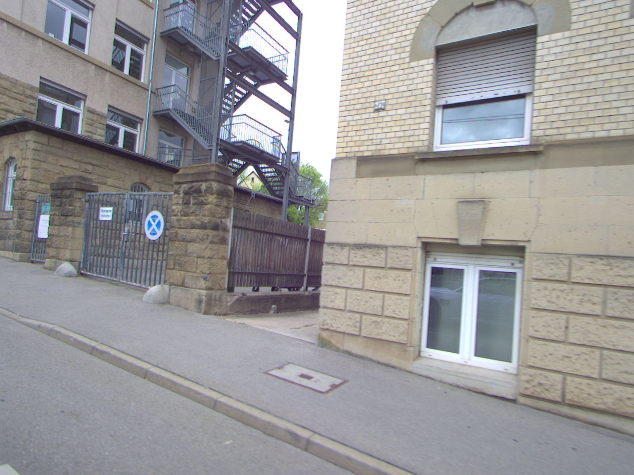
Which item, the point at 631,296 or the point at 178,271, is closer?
the point at 631,296

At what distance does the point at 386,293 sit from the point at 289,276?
4.49 meters

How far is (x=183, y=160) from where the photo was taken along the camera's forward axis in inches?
861

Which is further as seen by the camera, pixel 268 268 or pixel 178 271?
pixel 268 268

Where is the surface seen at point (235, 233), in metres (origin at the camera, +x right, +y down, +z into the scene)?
(-1.61, -0.07, 7.74)

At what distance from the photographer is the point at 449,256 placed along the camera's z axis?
516 centimetres

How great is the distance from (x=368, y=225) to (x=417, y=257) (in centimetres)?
80

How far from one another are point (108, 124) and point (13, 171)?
729cm

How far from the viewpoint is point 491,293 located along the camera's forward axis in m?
5.01

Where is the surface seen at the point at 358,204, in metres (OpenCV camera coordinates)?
(0.59, -0.45, 5.57)

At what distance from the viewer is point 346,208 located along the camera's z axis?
5.67 m

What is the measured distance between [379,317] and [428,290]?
0.77 m

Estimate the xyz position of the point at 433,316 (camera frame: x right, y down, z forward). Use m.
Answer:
(1.57, 1.03, 5.26)

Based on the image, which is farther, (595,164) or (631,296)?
(595,164)

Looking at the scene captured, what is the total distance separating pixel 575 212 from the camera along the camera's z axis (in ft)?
14.1

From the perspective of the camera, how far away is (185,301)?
7134mm

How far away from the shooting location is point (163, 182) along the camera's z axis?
14.4 metres

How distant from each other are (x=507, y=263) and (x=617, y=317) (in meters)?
1.19

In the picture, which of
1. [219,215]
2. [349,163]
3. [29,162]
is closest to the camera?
[349,163]

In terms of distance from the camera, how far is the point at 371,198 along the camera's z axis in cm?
549

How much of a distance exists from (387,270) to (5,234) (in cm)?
1138

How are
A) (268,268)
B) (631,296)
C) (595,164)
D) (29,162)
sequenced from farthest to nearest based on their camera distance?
(29,162)
(268,268)
(595,164)
(631,296)

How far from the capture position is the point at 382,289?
524cm
